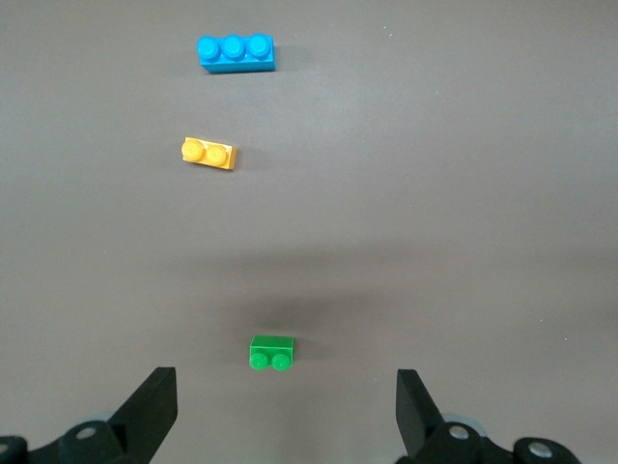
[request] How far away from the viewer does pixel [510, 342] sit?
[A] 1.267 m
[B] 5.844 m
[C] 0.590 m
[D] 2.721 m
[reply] C
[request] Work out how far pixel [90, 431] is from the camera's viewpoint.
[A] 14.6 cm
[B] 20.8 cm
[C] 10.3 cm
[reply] C
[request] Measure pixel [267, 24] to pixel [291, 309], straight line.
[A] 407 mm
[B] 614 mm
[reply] A
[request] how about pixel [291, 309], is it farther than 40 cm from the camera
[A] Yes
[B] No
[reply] A
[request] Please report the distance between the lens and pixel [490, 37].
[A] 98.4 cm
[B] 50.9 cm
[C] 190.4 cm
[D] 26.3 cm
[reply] B
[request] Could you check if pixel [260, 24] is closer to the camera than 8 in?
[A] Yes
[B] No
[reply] B
